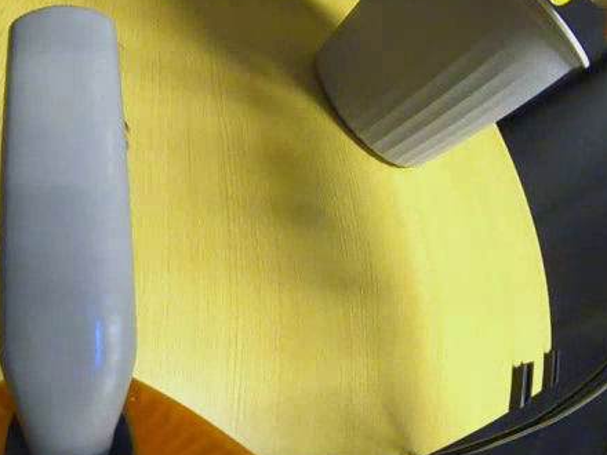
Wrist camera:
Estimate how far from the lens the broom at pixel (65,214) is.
8.9 centimetres.
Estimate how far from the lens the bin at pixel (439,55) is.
29.4 centimetres.
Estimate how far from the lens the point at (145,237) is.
21.2 centimetres.
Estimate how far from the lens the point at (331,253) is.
29.7 centimetres.
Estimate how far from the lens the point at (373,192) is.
35.5 centimetres.
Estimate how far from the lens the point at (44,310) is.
8.3 centimetres.
